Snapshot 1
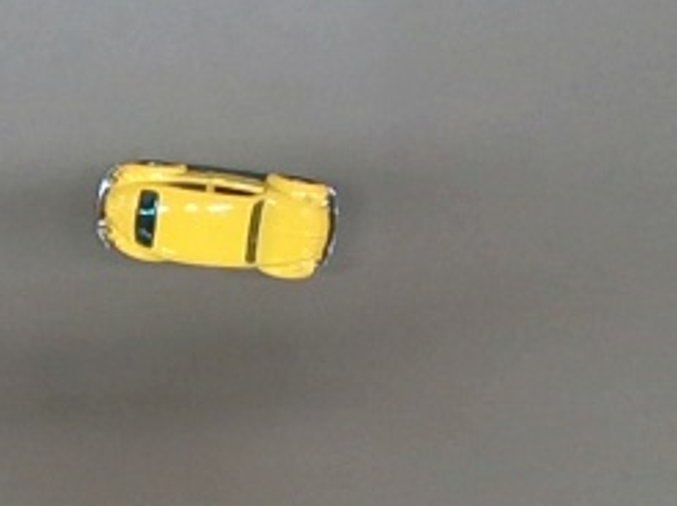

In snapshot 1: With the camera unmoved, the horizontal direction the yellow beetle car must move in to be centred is right.
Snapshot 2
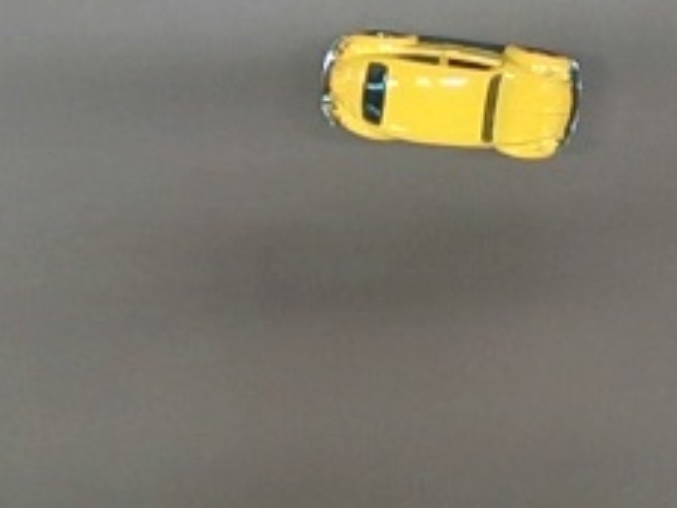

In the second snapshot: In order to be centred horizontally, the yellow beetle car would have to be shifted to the left.
